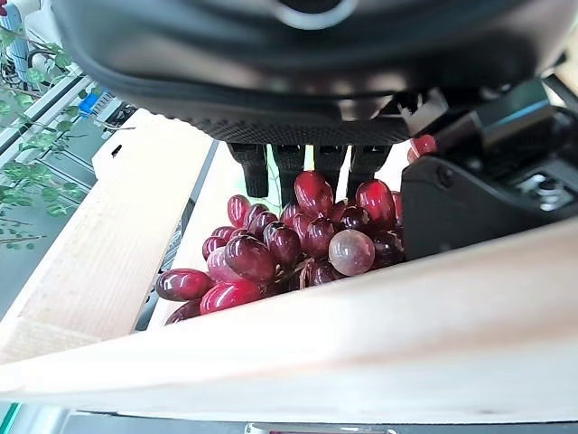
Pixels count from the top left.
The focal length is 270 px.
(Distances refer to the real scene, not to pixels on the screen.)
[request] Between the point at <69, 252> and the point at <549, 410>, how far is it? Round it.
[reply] Approx. 24 cm.
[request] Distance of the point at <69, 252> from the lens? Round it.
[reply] Approx. 16 cm.
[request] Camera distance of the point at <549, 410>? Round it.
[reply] Approx. 9 cm.
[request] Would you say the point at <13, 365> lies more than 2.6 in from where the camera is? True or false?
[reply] True.
